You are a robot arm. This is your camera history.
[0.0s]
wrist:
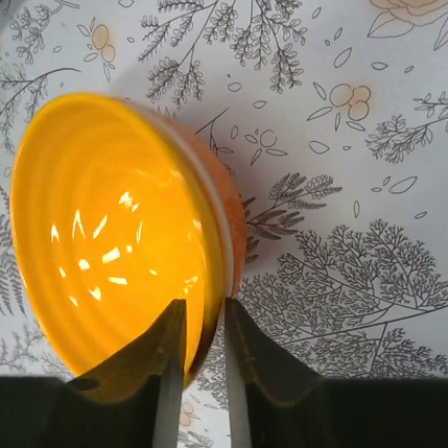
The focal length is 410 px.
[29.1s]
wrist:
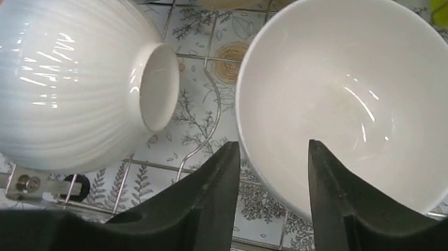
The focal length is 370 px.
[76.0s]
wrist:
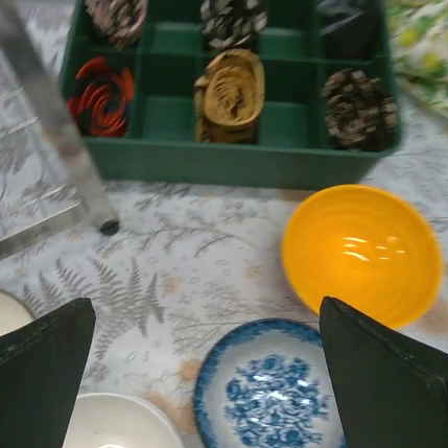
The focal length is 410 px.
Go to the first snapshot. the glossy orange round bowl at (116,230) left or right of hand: left
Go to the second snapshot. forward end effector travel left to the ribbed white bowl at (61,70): 0.041 m
